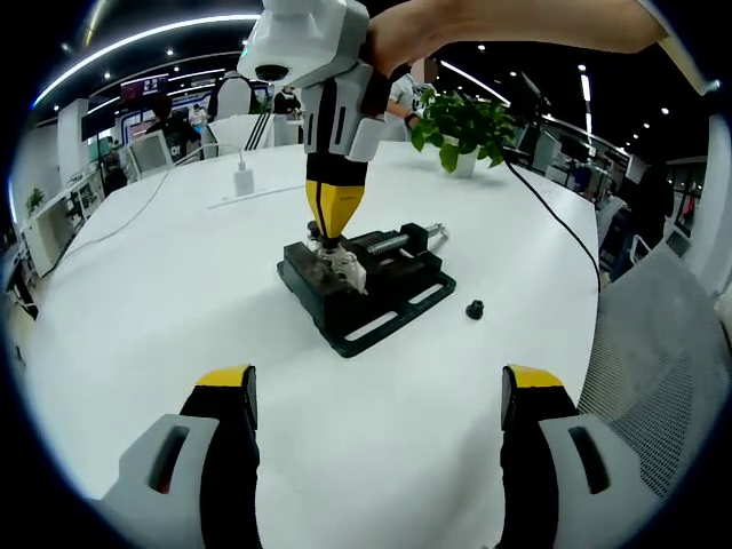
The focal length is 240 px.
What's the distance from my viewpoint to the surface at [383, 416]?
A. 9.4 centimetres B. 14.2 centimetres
B.
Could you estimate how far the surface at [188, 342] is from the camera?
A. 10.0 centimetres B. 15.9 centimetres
B.
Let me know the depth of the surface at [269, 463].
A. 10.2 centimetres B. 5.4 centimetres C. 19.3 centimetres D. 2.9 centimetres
A.
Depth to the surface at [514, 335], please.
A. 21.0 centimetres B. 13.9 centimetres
A.
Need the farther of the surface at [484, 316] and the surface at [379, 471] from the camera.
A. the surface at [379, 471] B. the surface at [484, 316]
B.
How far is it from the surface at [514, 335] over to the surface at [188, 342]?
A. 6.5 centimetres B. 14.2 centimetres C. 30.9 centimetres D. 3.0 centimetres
C.
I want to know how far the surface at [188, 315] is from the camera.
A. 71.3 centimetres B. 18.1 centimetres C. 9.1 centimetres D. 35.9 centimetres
B.
